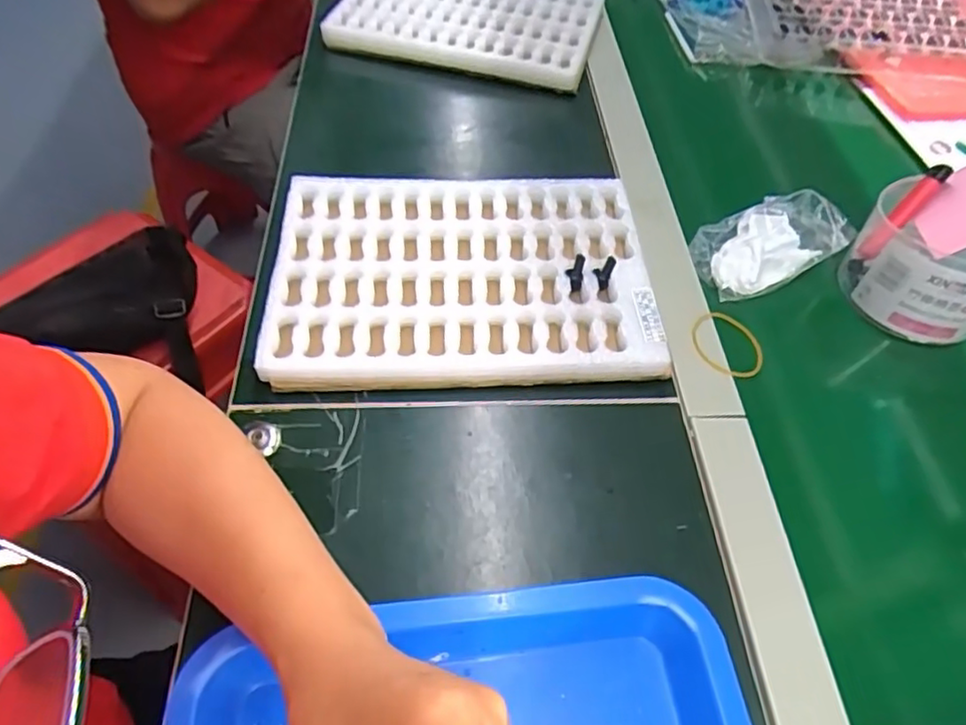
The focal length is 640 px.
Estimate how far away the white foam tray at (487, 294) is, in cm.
47.8
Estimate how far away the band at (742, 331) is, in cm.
47.0
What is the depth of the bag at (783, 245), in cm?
51.5
